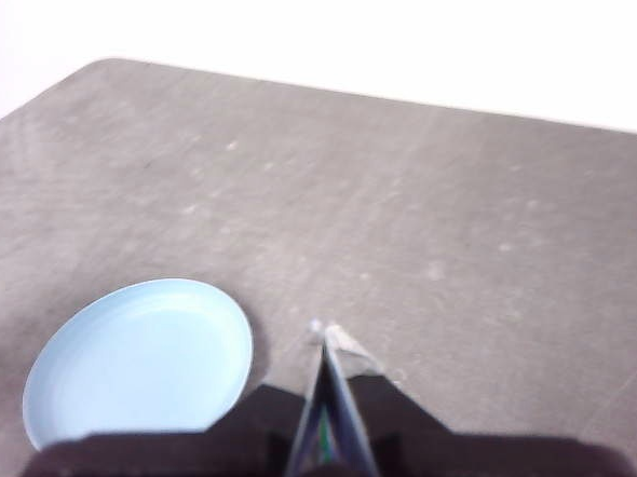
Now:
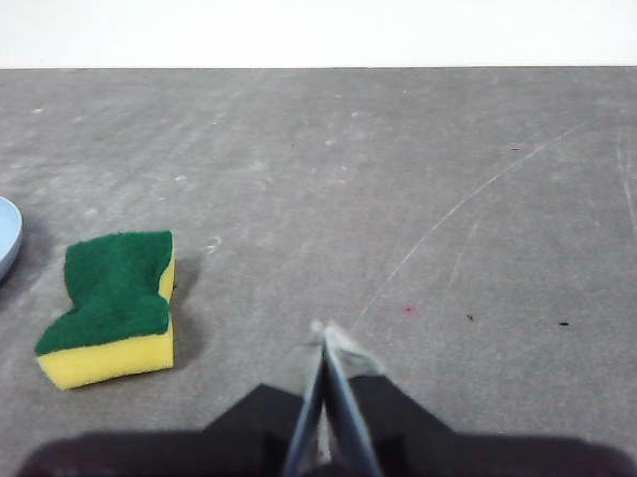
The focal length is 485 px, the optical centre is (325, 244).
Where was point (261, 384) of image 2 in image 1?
on the gripper
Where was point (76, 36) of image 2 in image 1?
[260, 50]
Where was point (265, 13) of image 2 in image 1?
[449, 55]
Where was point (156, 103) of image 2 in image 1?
[335, 151]
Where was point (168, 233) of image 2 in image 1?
hidden
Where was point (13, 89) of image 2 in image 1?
[205, 106]
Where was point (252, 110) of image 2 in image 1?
[426, 180]
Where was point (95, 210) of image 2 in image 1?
[297, 308]
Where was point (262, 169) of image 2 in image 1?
[438, 279]
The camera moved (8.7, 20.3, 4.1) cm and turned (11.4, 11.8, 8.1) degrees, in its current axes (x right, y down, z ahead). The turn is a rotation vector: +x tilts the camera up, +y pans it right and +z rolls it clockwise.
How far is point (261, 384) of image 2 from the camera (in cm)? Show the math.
Match in image 1: it moves with the camera, so can't triangulate
Depth by eye ≈ 9.6 cm
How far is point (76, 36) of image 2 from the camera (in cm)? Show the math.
Match in image 1: (260, 50)
Lens distortion: small
With the camera's turn undone = (260, 50) rotated by (-11.4, -11.8, -8.1) degrees = (140, 166)
Shift in y = 166 - 36 = 130 px
Pixels from centre = 166 - 244 = -78 px
Depth = (focal length * move down - pixels from centre * move ahead) / shift = (485 * 20.3 - (-78) * 4.1) / 130 = (9845.5 - (-319.8)) / 130 = 10165.3 / 130 = 78.2 cm
